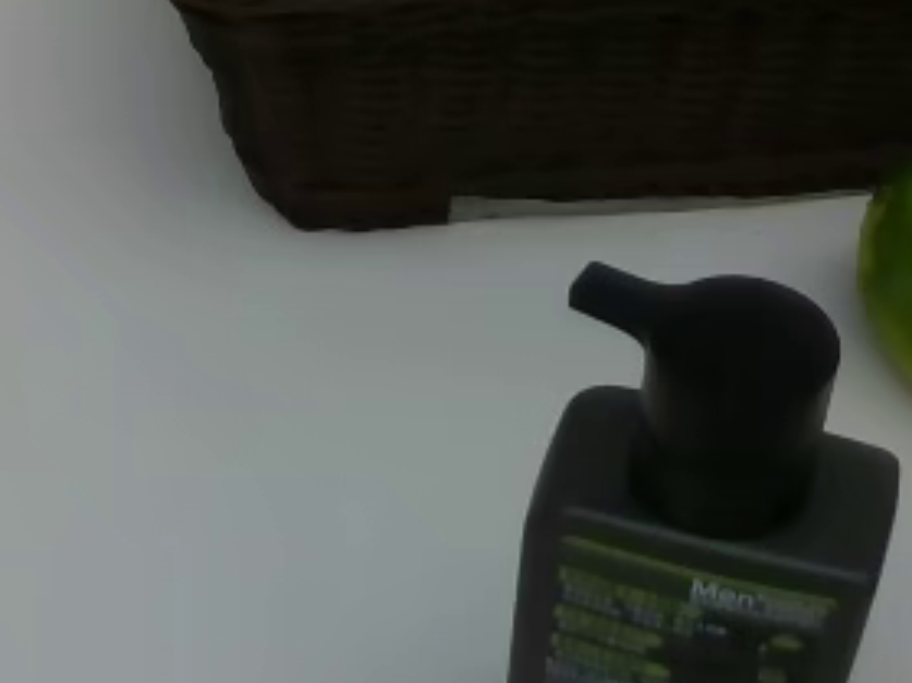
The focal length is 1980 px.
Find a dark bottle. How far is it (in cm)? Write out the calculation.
Position in the image: (704, 527)
Opposite edges: (528, 531), (872, 597)
Span in the image = √((872 − 528)² + (597 − 531)²) = 350 px
Physical span ≈ 6.1 cm
Depth = focal length × physical span ÷ span in the image = 1980 × 6.1 ÷ 350 = 34.5 cm
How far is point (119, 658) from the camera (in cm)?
44.8
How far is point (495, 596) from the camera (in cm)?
46.1
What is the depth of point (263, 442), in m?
0.490
